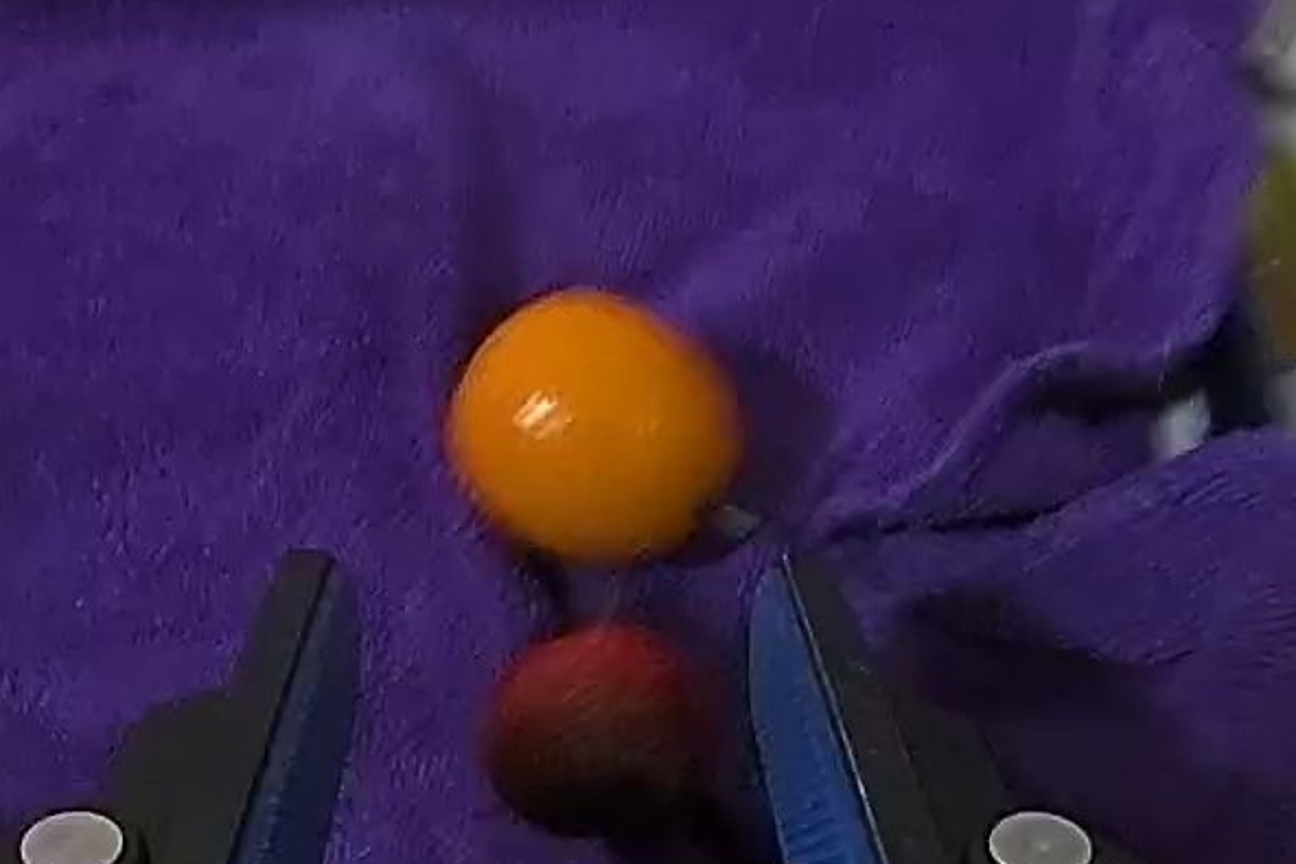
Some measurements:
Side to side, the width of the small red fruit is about 2.2 centimeters.
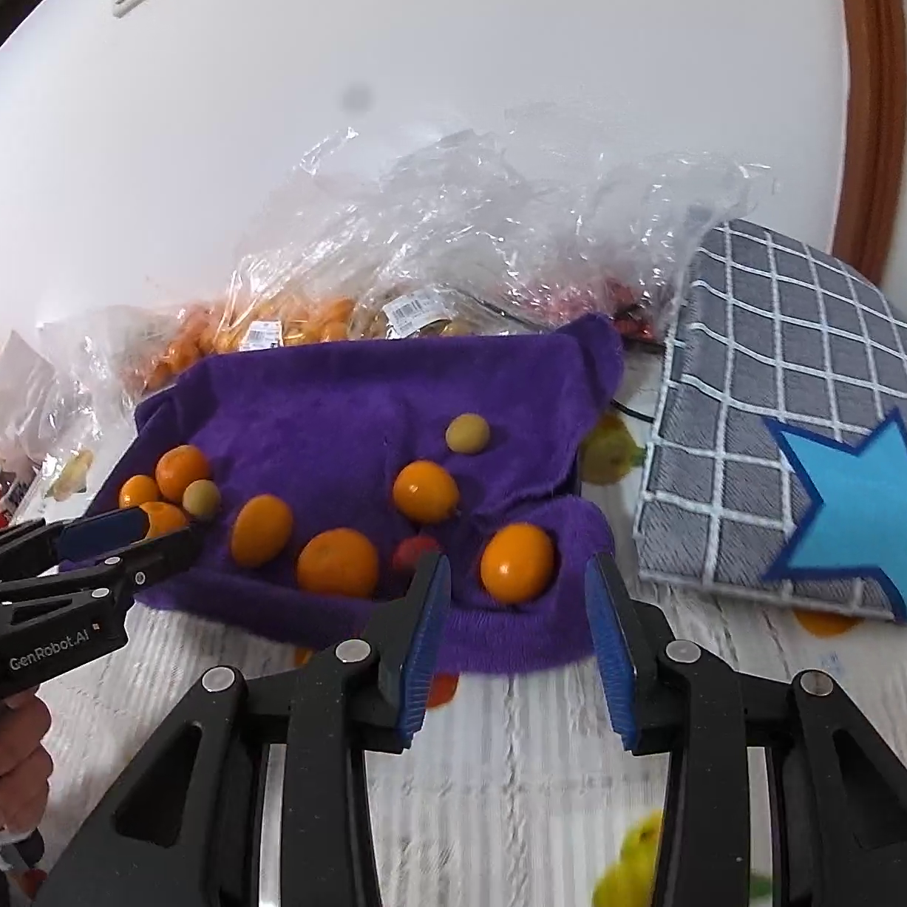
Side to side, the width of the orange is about 3.3 centimeters.
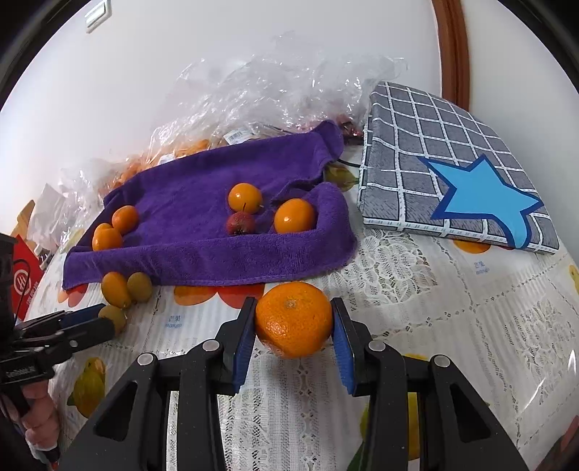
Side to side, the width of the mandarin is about 3.7 centimeters.
